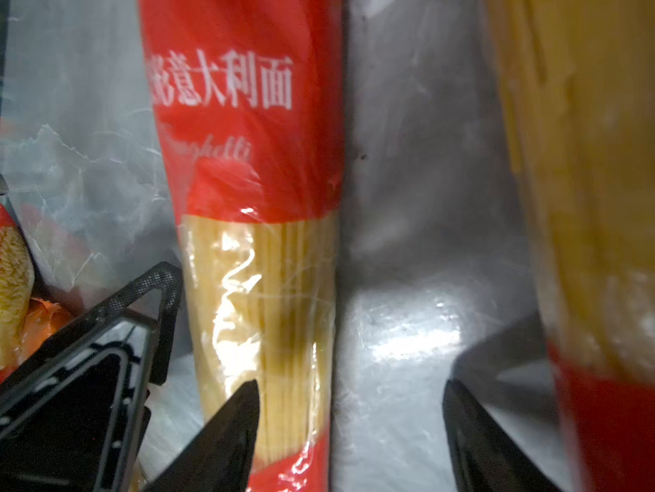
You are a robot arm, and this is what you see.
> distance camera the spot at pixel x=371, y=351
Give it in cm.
11.5 cm
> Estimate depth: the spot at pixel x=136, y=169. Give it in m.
0.181 m
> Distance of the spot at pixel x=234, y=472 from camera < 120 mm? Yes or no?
yes
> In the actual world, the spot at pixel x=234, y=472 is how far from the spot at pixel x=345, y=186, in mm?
87 mm
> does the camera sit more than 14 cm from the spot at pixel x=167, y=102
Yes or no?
no
